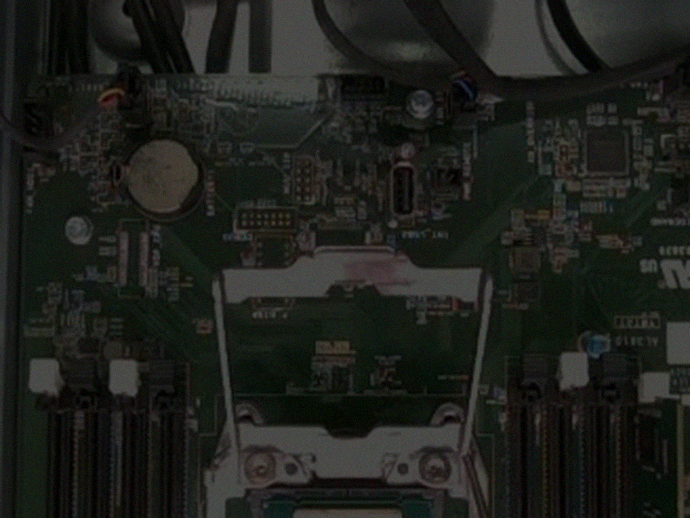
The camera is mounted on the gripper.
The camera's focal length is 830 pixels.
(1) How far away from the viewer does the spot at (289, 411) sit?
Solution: around 22.5 centimeters
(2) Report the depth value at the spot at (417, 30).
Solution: around 25.3 centimeters
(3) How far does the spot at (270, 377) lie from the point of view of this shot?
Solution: around 22.6 centimeters
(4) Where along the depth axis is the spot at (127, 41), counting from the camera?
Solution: around 25.2 centimeters
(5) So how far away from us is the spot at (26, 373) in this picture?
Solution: around 22.5 centimeters
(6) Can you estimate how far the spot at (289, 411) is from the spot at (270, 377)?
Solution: around 1.1 centimeters
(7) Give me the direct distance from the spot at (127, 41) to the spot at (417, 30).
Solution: around 8.7 centimeters
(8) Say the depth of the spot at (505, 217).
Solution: around 23.2 centimeters
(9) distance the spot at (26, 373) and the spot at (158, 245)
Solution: around 5.0 centimeters
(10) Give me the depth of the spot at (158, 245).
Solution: around 23.0 centimeters
